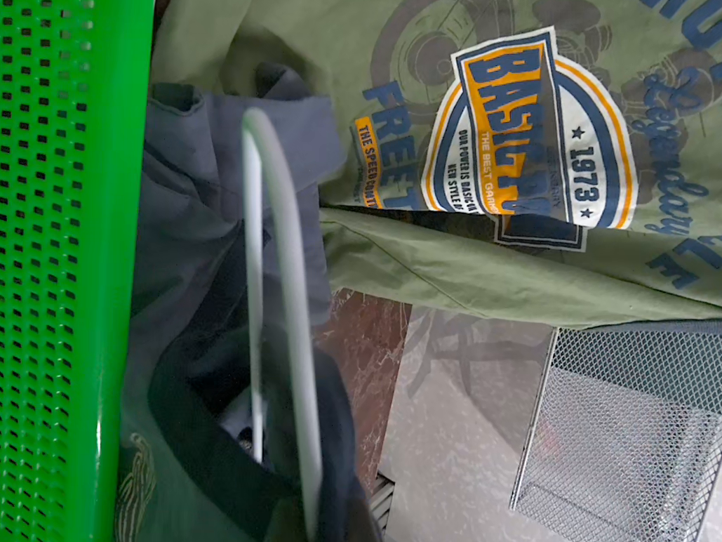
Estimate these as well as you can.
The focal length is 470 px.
Pixel (479,73) is how far from the camera? Use centimeters. A rough figure will do. about 31 centimetres
Determine the additional camera distance of pixel (598,456) over pixel (622,153). Use centimeters. A rough figure will do. about 32 centimetres
How far apart, point to point, are pixel (710,444) and pixel (473,51)? Use centimeters. A rough figure will do. about 52 centimetres
Compute the depth of pixel (473,51) in camera coordinates. Use centimeters. A rough figure will do. about 30 centimetres
What's the straight distance from pixel (650,487) over to pixel (479,73)? Use centimeters. A rough figure will do. about 54 centimetres
How far apart are pixel (438,215) and pixel (622,153) in real space, point to point? Use centimeters. A rough figure will do. about 13 centimetres
